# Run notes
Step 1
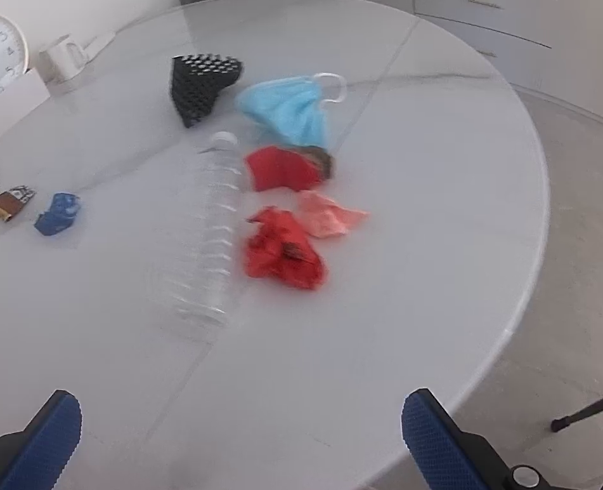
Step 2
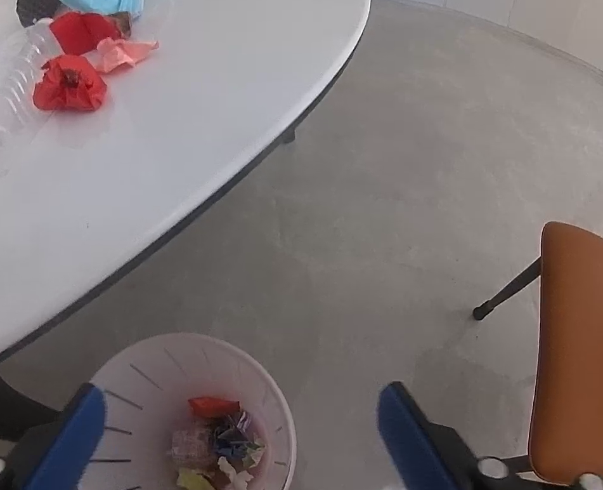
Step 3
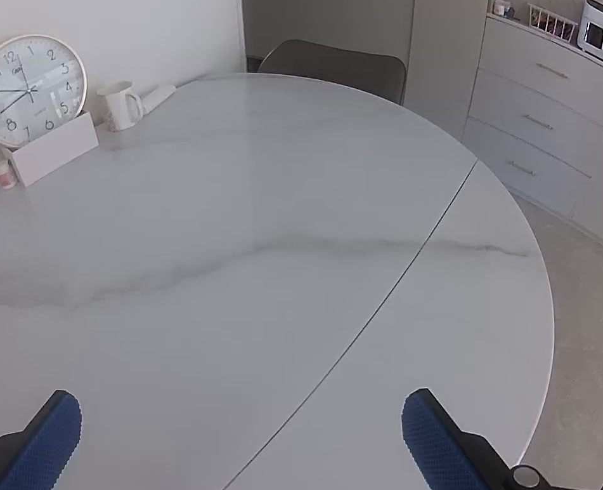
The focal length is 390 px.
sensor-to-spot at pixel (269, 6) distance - 227.4 centimeters
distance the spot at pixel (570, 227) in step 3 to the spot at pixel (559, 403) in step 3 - 122.3 centimeters
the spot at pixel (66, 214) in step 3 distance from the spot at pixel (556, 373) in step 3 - 164.3 centimeters
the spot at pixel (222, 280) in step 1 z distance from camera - 32.3 centimeters
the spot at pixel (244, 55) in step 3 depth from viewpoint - 121.5 centimeters
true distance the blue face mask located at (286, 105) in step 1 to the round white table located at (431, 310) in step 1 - 25.3 centimeters
